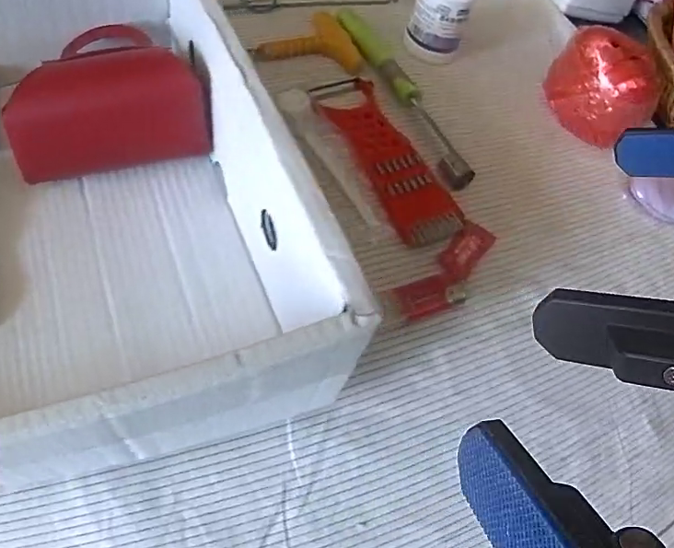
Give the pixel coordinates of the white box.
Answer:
(311,379)

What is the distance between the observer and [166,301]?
12.15 inches

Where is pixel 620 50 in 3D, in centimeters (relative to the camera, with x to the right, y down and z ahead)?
(24.5, -17.9, 40.6)

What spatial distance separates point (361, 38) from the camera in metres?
0.447

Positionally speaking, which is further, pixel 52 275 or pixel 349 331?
pixel 52 275

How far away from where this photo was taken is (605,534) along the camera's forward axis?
7.8 centimetres

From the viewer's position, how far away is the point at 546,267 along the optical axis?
0.386m

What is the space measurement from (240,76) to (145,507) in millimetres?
222

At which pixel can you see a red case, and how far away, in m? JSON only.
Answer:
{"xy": [101, 122], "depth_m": 0.303}

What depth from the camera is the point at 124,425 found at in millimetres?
191

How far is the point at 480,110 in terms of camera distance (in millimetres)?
454

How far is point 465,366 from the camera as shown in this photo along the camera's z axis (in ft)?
1.103

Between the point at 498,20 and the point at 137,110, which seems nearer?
the point at 137,110

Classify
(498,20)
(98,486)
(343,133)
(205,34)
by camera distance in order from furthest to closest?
(498,20), (343,133), (205,34), (98,486)

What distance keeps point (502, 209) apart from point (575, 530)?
347 mm

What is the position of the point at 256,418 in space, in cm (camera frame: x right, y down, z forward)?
(-3.7, 6.9, 26.1)

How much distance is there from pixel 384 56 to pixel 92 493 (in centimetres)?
37.6

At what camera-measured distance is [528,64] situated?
505mm

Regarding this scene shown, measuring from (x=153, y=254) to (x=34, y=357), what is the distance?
93 mm
